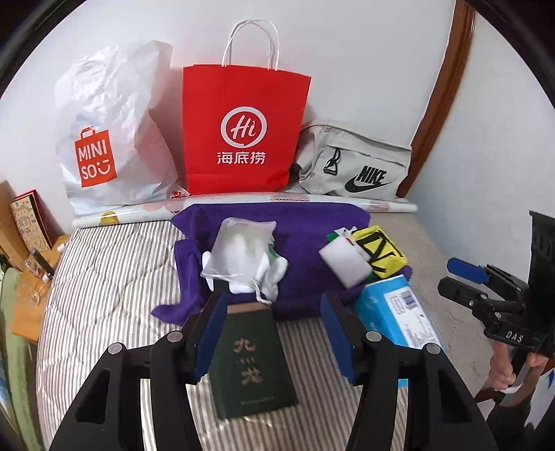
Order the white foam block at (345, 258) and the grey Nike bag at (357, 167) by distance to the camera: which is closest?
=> It looks like the white foam block is nearer.
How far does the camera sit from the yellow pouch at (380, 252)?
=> 13 in, roughly.
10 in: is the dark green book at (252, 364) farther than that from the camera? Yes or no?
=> no
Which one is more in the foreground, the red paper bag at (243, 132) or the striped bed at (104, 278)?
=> I'd say the striped bed.
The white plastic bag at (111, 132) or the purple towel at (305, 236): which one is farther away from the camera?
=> The purple towel is farther.
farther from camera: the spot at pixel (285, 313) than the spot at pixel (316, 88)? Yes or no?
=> no
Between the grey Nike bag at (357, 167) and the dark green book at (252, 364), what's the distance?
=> I'd say 17 in.
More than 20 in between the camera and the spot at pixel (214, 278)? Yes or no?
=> no
